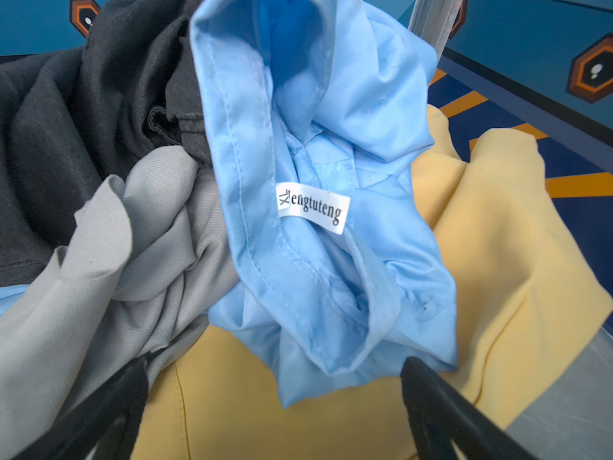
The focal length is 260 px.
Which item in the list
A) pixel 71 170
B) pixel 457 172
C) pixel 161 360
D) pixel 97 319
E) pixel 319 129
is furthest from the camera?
pixel 457 172

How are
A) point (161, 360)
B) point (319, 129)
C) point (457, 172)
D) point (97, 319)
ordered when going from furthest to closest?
point (457, 172), point (319, 129), point (161, 360), point (97, 319)

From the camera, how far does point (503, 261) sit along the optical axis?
156 mm

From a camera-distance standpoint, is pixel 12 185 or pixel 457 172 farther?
pixel 457 172

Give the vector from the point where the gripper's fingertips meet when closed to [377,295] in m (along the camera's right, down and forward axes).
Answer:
(0.041, -0.024, 0.013)

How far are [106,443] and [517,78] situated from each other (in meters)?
0.43

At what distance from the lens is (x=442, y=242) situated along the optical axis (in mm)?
183

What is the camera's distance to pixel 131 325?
112mm

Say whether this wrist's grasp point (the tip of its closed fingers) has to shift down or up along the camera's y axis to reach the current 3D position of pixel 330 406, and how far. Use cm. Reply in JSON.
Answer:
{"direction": "down", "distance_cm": 3.3}

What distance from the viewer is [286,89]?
0.13 m

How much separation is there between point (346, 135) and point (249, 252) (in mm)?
100

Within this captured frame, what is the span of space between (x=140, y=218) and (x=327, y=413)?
0.417 ft

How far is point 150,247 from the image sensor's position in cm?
11.4

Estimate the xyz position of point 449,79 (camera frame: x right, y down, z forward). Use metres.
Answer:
(0.201, -0.202, 0.392)

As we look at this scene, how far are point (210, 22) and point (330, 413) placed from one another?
157mm

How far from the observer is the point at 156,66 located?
149 millimetres

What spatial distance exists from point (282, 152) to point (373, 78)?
70mm

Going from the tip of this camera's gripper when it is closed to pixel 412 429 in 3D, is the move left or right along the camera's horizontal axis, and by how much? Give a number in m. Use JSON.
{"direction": "right", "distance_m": 0.049}

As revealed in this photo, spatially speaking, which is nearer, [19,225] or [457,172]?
[19,225]

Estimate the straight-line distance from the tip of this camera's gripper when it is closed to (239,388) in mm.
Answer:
58

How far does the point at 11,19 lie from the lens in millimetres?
263

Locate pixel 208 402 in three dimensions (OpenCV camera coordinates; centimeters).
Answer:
(-5.2, 8.5, 13.2)

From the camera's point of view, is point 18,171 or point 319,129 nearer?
point 18,171

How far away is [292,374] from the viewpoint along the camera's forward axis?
4.29 inches

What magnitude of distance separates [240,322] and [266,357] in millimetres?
25

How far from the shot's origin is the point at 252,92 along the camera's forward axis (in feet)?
0.30

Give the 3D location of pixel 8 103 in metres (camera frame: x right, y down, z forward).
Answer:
(-0.129, -0.051, 0.094)
